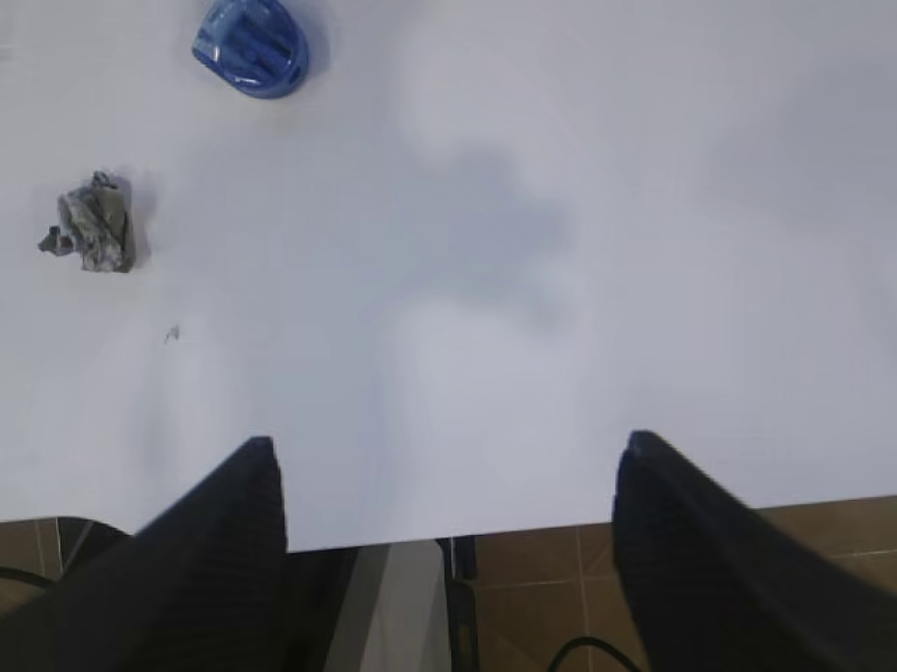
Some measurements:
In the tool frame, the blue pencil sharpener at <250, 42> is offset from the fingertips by 7 cm left, 6 cm up and 19 cm forward.
